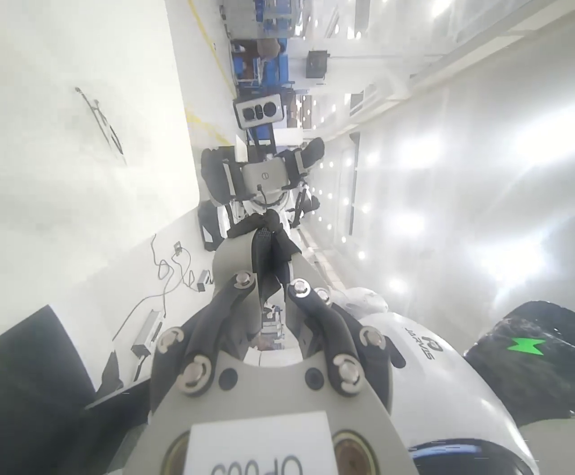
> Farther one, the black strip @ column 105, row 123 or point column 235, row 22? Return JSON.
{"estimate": "point column 235, row 22"}
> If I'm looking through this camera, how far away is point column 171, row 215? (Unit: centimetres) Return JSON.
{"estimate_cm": 52.3}
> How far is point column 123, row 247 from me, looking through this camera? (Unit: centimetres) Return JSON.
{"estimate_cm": 34.8}
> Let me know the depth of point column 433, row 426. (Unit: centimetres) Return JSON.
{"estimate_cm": 29.7}
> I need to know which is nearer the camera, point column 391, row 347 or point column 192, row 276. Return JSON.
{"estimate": "point column 391, row 347"}
